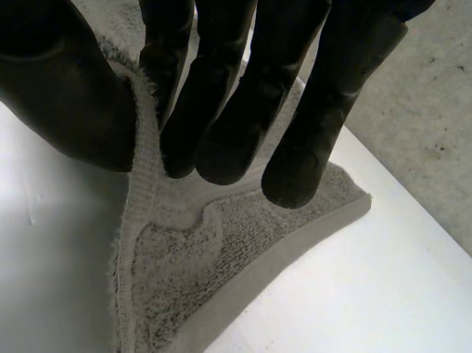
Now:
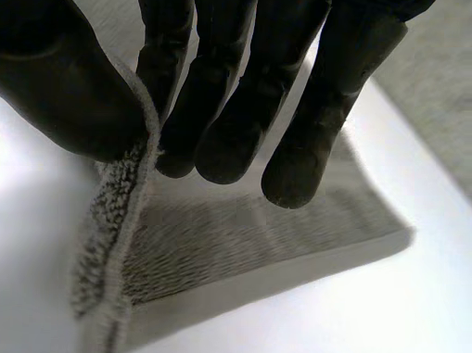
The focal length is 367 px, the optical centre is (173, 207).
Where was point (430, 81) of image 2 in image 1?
[405, 132]
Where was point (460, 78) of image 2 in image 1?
[431, 129]
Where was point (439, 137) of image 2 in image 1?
[420, 183]
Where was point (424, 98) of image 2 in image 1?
[401, 148]
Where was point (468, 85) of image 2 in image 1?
[440, 136]
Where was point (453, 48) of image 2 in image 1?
[422, 104]
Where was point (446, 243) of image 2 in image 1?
[446, 284]
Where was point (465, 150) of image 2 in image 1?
[445, 194]
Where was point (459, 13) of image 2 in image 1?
[422, 74]
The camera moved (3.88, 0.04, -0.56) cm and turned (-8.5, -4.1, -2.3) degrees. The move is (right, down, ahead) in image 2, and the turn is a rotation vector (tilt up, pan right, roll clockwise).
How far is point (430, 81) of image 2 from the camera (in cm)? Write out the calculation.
In image 1: (405, 132)
Lens distortion: small
Corrected for the turn = (405, 132) rotated by (8.5, 4.1, 2.3) degrees = (459, 79)
Disparity in x = 459 - 430 = 29 px
Pixels from centre = 459 - 173 = 286 px
Depth = (focal length * move right - pixels from centre * move ahead) / disparity = (367 * 3.88 - 286 * (-0.56)) / 29 = (1423.96 - (-160.16)) / 29 = 1584.12 / 29 = 54.6 cm
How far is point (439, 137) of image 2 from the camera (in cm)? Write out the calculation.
In image 1: (420, 183)
Lens distortion: small
Corrected for the turn = (420, 183) rotated by (8.5, 4.1, 2.3) degrees = (468, 136)
Disparity in x = 468 - 439 = 29 px
Pixels from centre = 468 - 173 = 295 px
Depth = (focal length * move right - pixels from centre * move ahead) / disparity = (367 * 3.88 - 295 * (-0.56)) / 29 = (1423.96 - (-165.2)) / 29 = 1589.16 / 29 = 54.8 cm
